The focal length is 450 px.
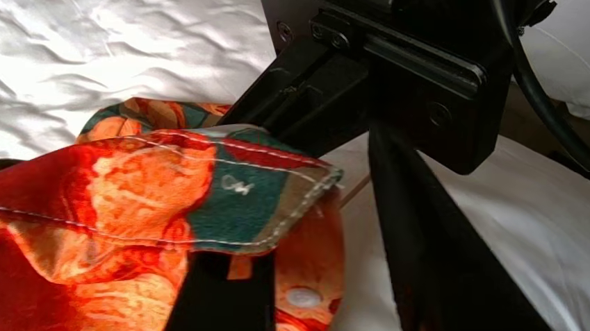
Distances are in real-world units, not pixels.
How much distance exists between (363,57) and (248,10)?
1.466 feet

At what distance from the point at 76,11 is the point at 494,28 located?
0.55 meters

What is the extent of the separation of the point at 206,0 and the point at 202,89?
156mm

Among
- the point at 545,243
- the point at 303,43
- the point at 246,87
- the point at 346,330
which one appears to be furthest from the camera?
the point at 246,87

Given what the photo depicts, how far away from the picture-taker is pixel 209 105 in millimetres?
457

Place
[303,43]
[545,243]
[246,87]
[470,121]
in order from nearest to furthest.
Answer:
[470,121], [303,43], [545,243], [246,87]

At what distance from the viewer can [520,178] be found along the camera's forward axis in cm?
44.5

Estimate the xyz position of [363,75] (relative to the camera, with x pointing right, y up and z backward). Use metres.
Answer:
(0.023, 0.031, -0.160)

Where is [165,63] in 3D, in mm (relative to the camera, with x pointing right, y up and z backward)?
(-149, 116, -510)

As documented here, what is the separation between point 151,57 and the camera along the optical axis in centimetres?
51.5

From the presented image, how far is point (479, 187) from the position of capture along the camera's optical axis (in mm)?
431

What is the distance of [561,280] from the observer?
0.39 m

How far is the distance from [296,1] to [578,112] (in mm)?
985

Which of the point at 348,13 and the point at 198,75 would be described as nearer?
the point at 348,13

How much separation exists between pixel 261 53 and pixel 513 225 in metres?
0.32

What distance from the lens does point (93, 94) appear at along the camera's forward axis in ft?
1.60

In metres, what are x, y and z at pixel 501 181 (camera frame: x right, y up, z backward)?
(0.196, -0.016, -0.438)

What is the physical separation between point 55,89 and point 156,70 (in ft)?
0.36

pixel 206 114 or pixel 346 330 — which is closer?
pixel 346 330

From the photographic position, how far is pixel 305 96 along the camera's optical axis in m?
0.16

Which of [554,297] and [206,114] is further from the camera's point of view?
[206,114]

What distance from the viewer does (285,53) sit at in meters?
0.17

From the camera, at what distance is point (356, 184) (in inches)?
16.60
